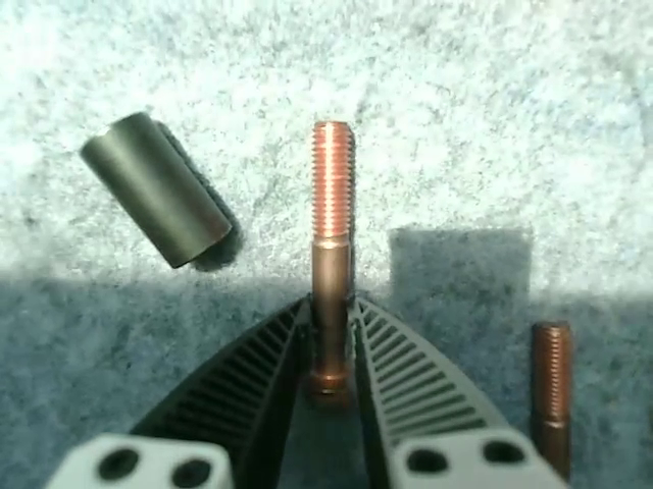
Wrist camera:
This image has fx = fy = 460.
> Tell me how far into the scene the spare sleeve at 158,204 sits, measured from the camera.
10.6 cm
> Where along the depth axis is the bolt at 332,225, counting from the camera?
11.8 cm
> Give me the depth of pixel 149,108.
11.5 cm
